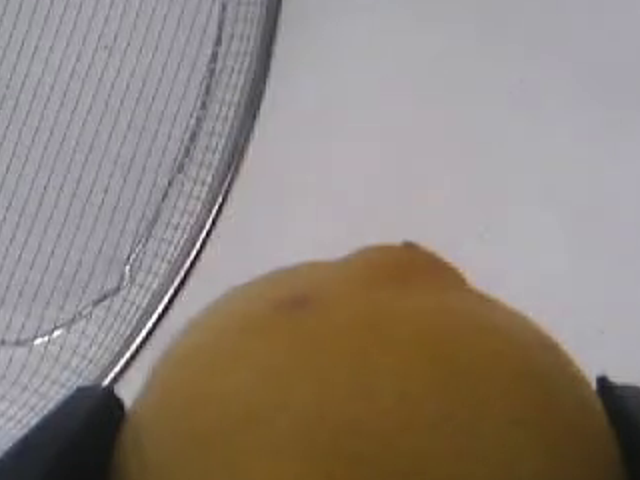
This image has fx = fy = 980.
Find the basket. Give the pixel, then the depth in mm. [249, 99], 316 mm
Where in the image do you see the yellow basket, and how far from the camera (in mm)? I don't see a yellow basket.
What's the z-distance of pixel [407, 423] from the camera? The range from the camera to pixel [407, 423] is 88 mm.
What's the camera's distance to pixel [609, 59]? In camera coordinates, pixel [609, 59] has a depth of 335 mm.
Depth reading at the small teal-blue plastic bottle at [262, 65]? I don't see the small teal-blue plastic bottle anywhere in the frame.
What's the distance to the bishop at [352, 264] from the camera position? There isn't a bishop in this view.
